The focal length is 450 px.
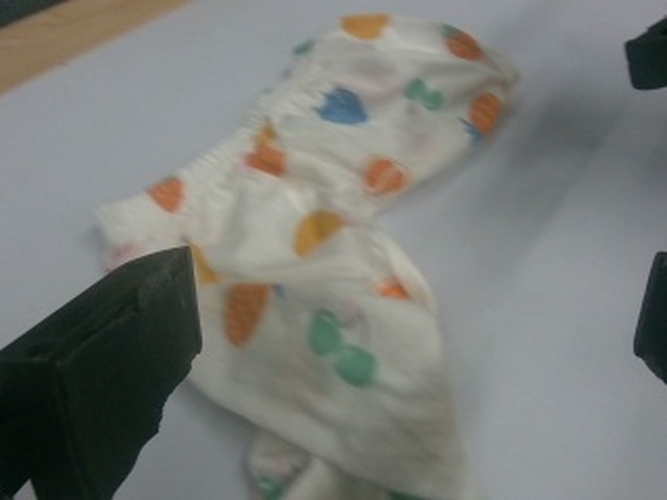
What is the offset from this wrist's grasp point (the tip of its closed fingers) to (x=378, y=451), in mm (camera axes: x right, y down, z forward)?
(-4, 65, 49)

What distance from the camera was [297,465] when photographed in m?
0.176

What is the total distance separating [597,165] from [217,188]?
0.227 metres

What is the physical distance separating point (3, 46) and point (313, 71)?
24.0cm

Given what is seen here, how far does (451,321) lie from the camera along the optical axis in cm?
21.0

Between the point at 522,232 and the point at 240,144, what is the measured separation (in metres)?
0.165

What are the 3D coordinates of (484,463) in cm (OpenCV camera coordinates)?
(6.0, 8.5, 17.5)

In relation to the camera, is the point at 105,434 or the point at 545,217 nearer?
the point at 105,434

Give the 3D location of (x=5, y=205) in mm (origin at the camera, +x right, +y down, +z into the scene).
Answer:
(-166, -23, 246)

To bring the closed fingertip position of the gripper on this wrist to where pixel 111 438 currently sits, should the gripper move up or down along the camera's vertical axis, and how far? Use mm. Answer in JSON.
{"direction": "down", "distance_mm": 19}

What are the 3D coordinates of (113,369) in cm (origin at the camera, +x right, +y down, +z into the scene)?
(-3.0, 1.7, 6.6)

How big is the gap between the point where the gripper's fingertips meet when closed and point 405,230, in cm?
12.7

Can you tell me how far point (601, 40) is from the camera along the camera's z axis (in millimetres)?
341

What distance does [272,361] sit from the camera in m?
0.180

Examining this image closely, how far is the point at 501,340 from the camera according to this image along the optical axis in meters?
0.205

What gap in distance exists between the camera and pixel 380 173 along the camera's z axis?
0.801 feet

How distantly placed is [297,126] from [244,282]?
0.344 feet

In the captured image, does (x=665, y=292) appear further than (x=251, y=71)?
No

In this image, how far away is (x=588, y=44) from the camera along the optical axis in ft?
1.106

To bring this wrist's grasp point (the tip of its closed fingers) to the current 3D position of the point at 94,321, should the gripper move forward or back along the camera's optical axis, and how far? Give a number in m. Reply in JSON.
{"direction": "back", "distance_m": 0.047}

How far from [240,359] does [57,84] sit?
0.229 m

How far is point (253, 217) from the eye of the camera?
23.0 cm

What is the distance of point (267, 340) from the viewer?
0.181 meters

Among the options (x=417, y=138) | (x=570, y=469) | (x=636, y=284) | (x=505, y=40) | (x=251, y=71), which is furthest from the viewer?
(x=505, y=40)

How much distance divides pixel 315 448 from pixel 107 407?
123 mm

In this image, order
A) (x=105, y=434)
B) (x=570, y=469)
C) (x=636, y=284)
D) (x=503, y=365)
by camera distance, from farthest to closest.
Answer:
1. (x=636, y=284)
2. (x=503, y=365)
3. (x=570, y=469)
4. (x=105, y=434)

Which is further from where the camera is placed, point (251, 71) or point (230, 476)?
point (251, 71)
